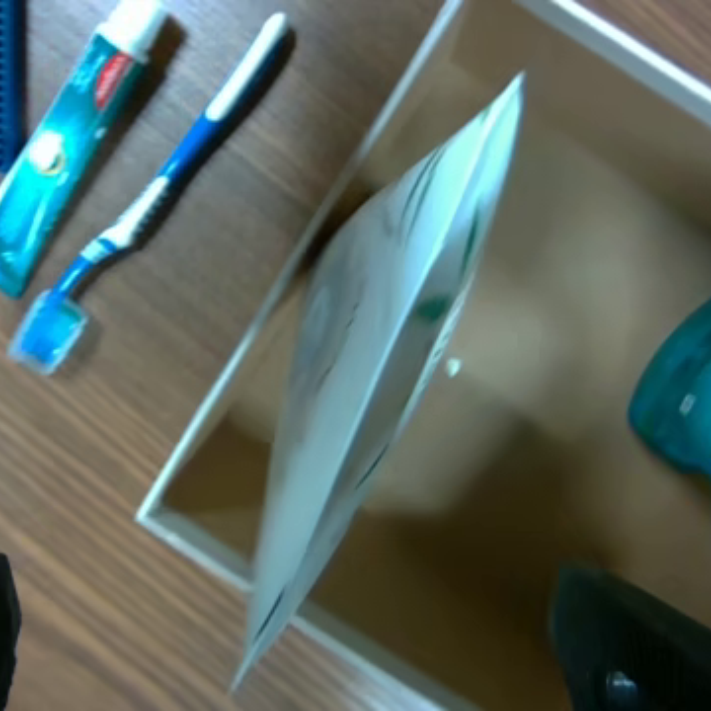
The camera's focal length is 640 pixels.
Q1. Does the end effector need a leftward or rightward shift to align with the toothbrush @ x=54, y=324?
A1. That's left.

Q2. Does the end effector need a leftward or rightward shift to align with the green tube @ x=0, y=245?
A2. That's left.

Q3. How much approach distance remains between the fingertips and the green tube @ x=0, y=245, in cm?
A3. 21.0 cm in the pointing direction.

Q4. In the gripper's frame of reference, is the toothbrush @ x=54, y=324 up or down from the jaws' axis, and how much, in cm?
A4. It's 3.7 cm down.

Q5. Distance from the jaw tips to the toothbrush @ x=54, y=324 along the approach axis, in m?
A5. About 0.196 m, forward only.

